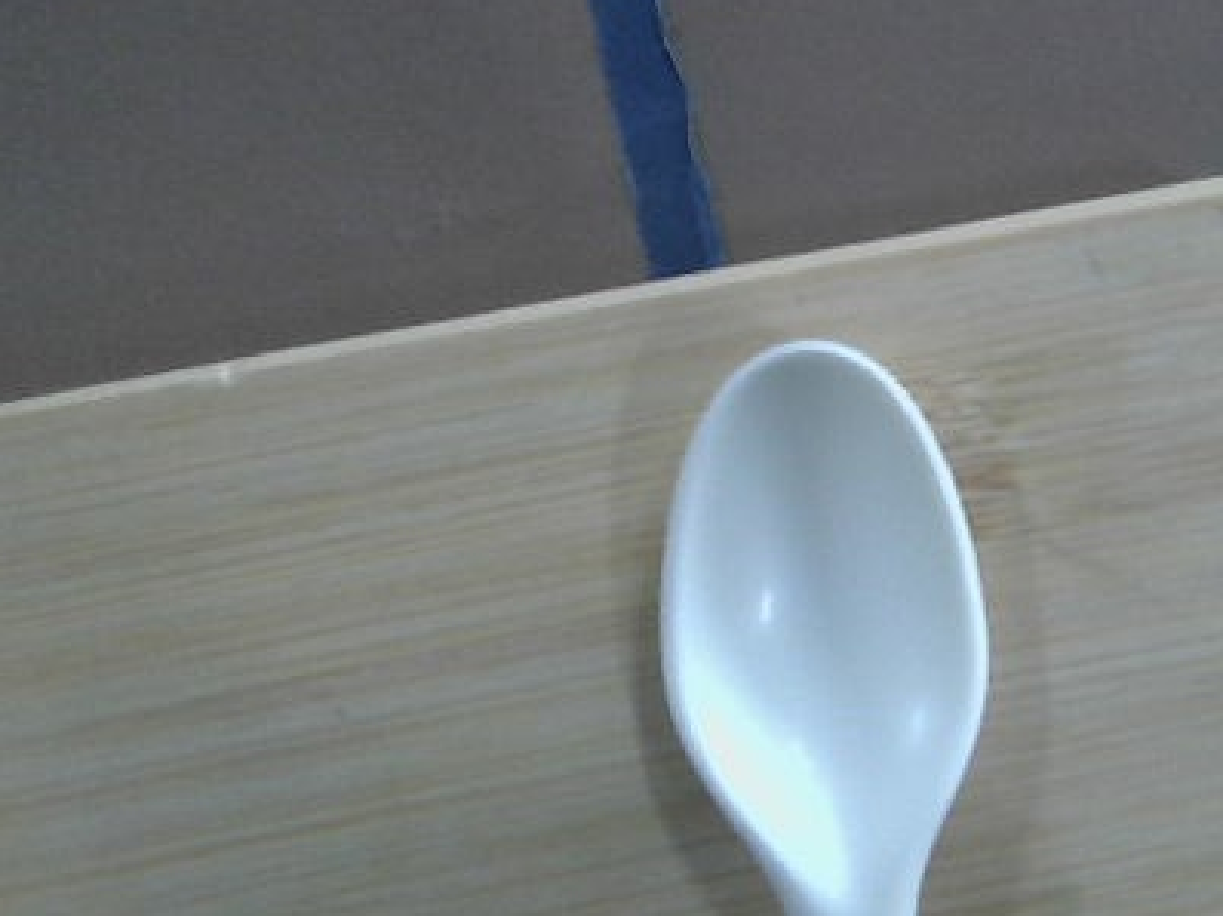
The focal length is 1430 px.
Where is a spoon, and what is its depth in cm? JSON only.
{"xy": [821, 585], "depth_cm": 15.1}
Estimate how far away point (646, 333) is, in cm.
16.0
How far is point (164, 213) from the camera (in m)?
0.173
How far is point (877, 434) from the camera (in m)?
0.152
